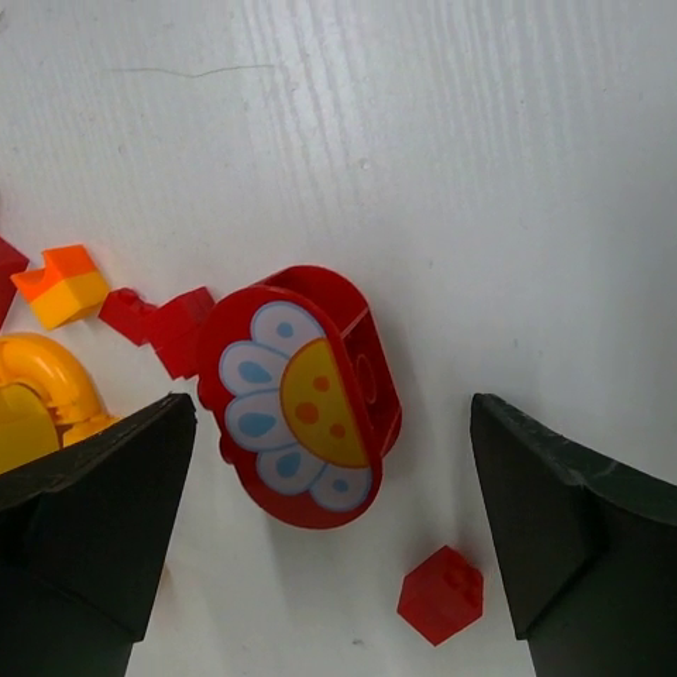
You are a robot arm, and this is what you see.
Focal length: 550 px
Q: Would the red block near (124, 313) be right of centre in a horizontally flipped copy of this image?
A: yes
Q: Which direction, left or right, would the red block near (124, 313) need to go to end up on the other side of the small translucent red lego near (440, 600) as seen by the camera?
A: right
